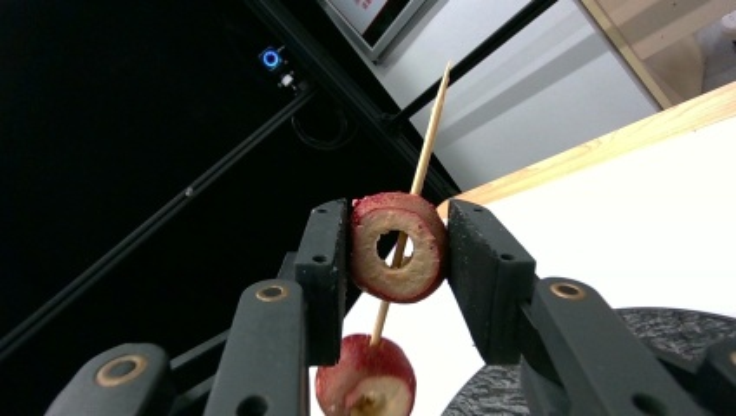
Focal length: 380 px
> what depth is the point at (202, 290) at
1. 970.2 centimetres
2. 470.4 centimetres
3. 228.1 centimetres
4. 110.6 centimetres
4
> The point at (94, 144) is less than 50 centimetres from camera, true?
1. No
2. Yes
1
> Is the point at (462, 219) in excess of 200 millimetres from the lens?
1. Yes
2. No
2
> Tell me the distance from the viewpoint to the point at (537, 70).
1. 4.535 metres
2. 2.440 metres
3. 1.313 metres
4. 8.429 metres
3
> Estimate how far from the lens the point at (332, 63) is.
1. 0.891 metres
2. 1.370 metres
2
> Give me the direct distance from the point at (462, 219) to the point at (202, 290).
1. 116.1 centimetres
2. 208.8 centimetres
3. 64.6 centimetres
1
